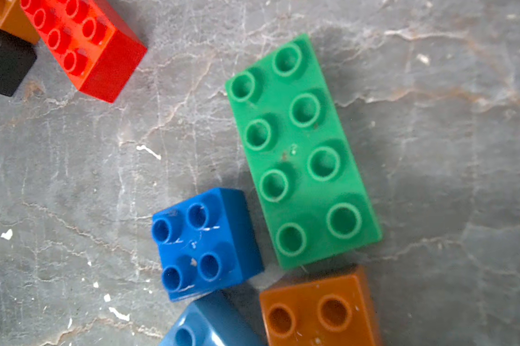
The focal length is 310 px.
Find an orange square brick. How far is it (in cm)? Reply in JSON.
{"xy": [320, 319], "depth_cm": 8.7}
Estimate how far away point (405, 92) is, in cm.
10.2
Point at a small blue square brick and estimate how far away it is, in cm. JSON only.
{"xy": [201, 231], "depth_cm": 11.1}
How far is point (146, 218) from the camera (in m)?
0.144
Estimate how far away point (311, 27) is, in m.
0.116
